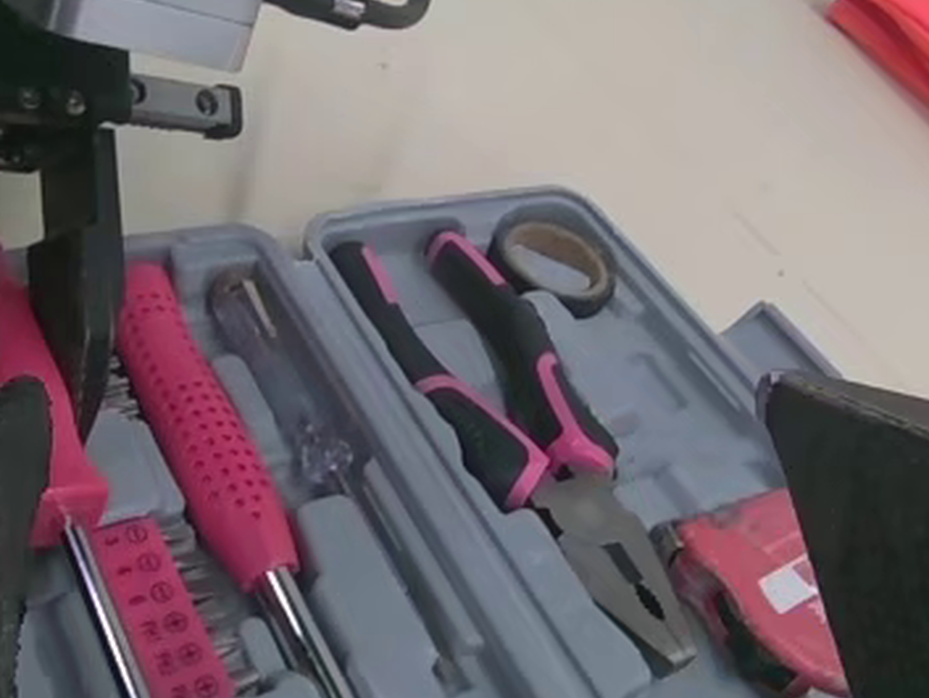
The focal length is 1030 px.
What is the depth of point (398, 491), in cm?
26.1
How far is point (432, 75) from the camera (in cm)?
45.0
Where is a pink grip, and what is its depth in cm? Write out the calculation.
Pixel: (201, 435)
Opposite edges: (161, 444), (231, 408)
Apparent size = sqrt((231 - 161)**2 + (444 - 408)**2) = 79 px
Actual size ~ 1.9 cm
Distance from the camera = focal length * actual size / apparent size = 1030 * 1.9 / 79 = 24.8 cm
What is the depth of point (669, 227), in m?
0.42
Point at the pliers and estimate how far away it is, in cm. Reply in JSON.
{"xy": [540, 456], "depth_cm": 27.7}
